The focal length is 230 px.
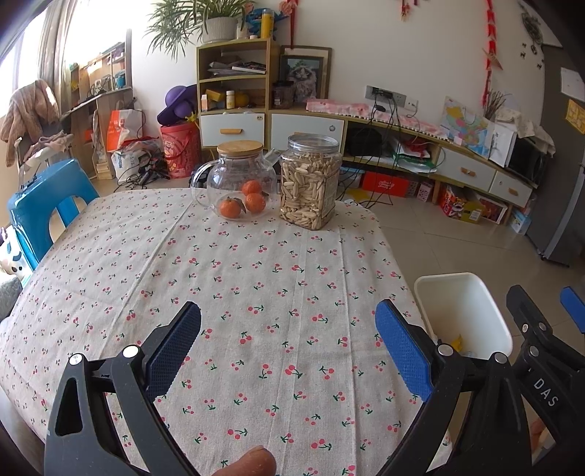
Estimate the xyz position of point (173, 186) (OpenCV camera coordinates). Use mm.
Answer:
(-689, -335, 1203)

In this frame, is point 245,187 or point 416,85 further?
point 416,85

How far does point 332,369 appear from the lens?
0.692ft

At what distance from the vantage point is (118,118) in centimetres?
107.7

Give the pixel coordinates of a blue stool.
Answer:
(48,201)

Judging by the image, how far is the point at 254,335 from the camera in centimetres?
24.1

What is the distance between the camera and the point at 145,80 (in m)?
1.095

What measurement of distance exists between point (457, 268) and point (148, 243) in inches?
42.33

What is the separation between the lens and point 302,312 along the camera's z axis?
269 millimetres

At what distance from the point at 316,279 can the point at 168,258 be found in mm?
231

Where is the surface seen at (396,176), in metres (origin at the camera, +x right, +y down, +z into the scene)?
(0.618, -0.376, 1.150)

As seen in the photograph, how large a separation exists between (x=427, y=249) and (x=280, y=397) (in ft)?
3.050

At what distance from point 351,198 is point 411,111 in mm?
720

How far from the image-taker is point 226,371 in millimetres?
204

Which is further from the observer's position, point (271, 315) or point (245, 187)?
point (245, 187)

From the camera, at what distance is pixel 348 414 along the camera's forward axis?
17.0cm

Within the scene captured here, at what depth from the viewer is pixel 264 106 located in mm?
1068

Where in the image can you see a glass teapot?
(238, 183)

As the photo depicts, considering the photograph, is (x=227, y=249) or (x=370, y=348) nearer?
(x=370, y=348)

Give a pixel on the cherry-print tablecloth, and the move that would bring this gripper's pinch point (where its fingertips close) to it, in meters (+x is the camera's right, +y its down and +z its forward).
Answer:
(256, 293), offset (-0.041, 0.032, 0.158)
